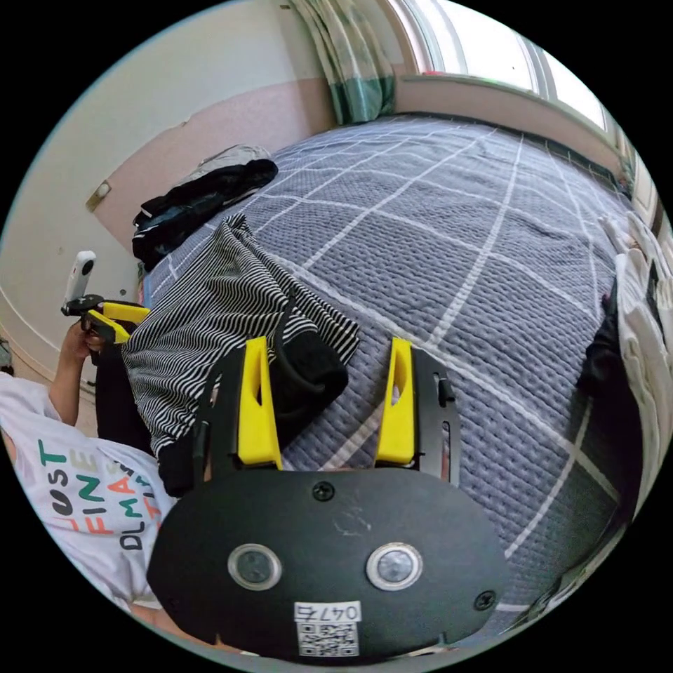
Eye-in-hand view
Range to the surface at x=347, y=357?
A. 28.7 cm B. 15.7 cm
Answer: B.
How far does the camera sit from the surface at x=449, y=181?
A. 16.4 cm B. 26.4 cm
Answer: B.
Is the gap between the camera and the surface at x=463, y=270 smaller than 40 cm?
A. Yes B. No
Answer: A.
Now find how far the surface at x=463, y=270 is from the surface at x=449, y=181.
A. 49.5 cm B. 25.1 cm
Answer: B.
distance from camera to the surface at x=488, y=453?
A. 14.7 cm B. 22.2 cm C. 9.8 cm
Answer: C.
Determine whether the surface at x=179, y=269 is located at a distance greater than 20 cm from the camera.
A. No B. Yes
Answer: B.
